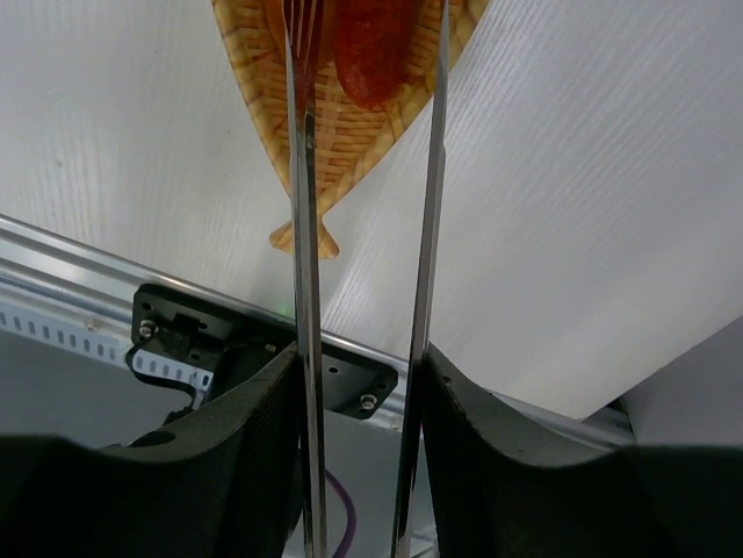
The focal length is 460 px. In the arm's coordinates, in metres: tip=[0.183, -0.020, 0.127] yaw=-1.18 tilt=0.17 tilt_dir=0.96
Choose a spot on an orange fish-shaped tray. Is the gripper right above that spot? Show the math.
Orange fish-shaped tray: pixel (354, 136)
Spot straight below the gripper: (383, 171)
Gap right in the picture ≈ -0.012 m
Gap up in the picture ≈ 0.029 m
Picture right, in the arm's axes = (cos(yaw), sin(yaw)) = (cos(-1.18), sin(-1.18)) = (0.381, -0.925)
Picture up, in the arm's axes = (-sin(yaw), cos(yaw)) = (0.925, 0.381)
Move = gap right × picture right + gap up × picture up = -0.012 × (0.381, -0.925) + 0.029 × (0.925, 0.381) = (0.022, 0.022) m
New position = tip + move = (0.183, -0.020) + (0.022, 0.022) = (0.205, 0.002) m
Distance to move = √(0.022² + 0.022²) = 0.031 m
Lined up (within 0.02 m)? 0.031 ≥ 0.02, so no
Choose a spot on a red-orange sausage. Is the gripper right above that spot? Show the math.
Red-orange sausage: pixel (373, 28)
Spot straight below the gripper: (383, 171)
Gap right in the picture ≈ -0.003 m
Gap up in the picture ≈ 0.074 m
Picture right, in the arm's axes = (cos(yaw), sin(yaw)) = (cos(-1.18), sin(-1.18)) = (0.381, -0.925)
Picture up, in the arm's axes = (-sin(yaw), cos(yaw)) = (0.925, 0.381)
Move = gap right × picture right + gap up × picture up = -0.003 × (0.381, -0.925) + 0.074 × (0.925, 0.381) = (0.067, 0.031) m
New position = tip + move = (0.183, -0.020) + (0.067, 0.031) = (0.250, 0.011) m
Distance to move = √(0.067² + 0.031²) = 0.074 m
Lined up (within 0.02 m)? 0.074 ≥ 0.02, so no
